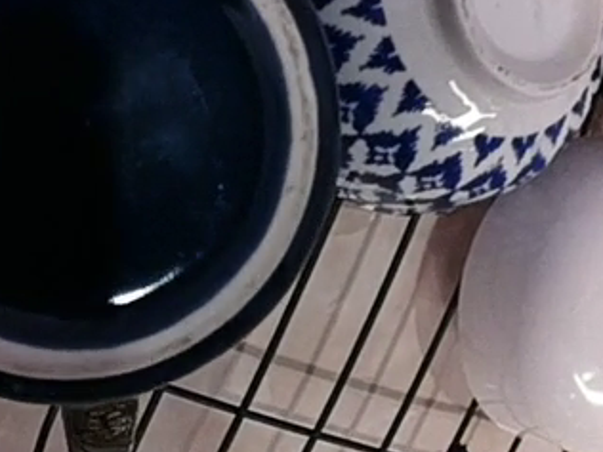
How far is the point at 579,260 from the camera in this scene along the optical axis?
181mm

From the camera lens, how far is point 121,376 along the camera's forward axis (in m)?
0.092

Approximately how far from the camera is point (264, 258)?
3.77 inches

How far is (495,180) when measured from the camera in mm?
171

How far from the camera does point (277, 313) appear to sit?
8.55 inches

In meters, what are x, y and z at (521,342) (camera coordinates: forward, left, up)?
(0.191, -0.065, -0.035)

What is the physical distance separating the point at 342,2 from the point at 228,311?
0.270ft

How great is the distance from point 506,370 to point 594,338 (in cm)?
3.0

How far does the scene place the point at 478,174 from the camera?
0.166 m

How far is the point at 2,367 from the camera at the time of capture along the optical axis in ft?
0.280

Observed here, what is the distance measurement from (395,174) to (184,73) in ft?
0.286

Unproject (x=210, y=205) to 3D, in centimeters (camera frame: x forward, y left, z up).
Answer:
(9.3, 1.3, 0.3)

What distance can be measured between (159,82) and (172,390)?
142mm

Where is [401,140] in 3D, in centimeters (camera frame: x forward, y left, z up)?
(15.8, -2.4, 2.0)

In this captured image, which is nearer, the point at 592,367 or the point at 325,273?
the point at 592,367

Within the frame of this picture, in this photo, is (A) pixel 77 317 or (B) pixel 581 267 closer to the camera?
(A) pixel 77 317

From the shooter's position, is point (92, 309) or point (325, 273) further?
point (325, 273)

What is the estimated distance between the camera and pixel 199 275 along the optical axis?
0.094 m

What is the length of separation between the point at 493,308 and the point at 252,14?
0.138 metres

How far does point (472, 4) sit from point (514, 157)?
4.3cm

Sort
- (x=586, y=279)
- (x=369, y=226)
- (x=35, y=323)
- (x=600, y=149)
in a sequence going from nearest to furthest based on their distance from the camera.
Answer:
(x=35, y=323), (x=586, y=279), (x=600, y=149), (x=369, y=226)

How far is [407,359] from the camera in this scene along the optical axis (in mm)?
237

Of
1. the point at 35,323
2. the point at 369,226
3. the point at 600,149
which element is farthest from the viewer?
the point at 369,226
